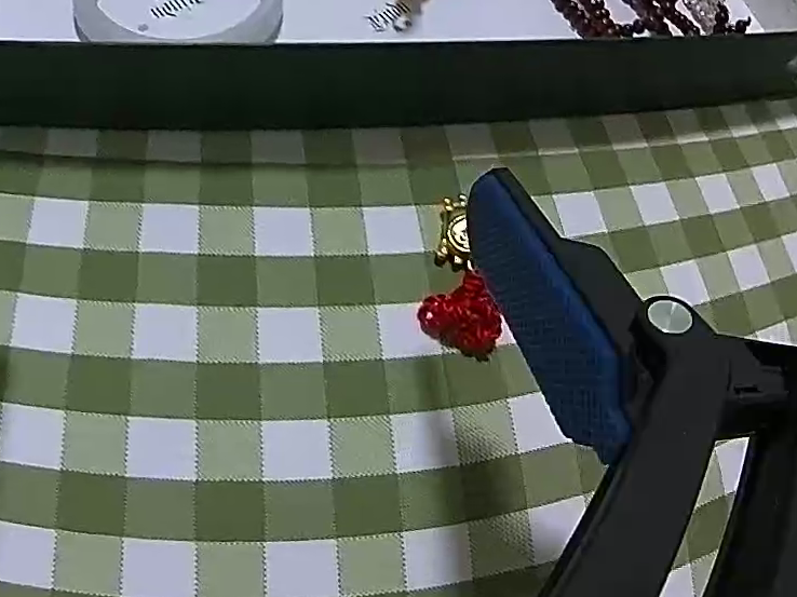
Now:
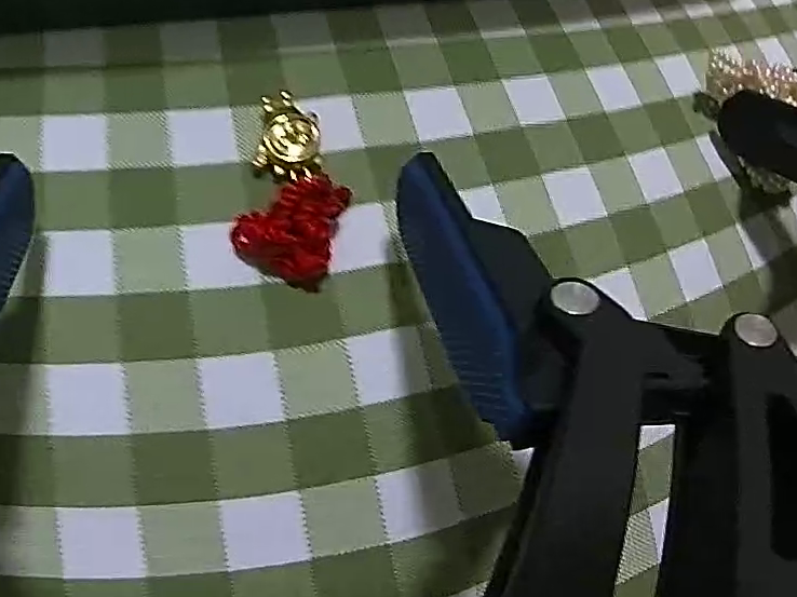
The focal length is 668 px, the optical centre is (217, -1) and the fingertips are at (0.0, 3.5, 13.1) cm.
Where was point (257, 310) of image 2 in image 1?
[438, 375]
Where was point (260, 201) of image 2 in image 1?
[444, 286]
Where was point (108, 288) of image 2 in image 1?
[316, 356]
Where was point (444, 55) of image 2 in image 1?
[584, 164]
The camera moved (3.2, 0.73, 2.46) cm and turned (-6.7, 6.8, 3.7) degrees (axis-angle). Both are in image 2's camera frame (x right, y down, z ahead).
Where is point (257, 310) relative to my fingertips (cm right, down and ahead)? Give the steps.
Match in image 1: (438, 375)
Lens distortion: too large to triangulate
Depth: about 12.0 cm
Right of the camera: about 0.8 cm
Down from the camera: about 6.1 cm
Offset = (right, down, depth) - fingertips = (0.8, 6.1, 12.0) - (0.0, 3.5, 13.1) = (0.8, 2.6, -1.1) cm
Between the fingers? no
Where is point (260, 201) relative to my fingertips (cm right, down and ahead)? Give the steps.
Match in image 1: (444, 286)
Lens distortion: too large to triangulate
Depth: about 13.7 cm
Right of the camera: about 0.9 cm
Down from the camera: about 4.3 cm
Offset = (right, down, depth) - fingertips = (0.9, 4.3, 13.7) - (0.0, 3.5, 13.1) = (0.9, 0.8, 0.6) cm
Between the fingers? yes
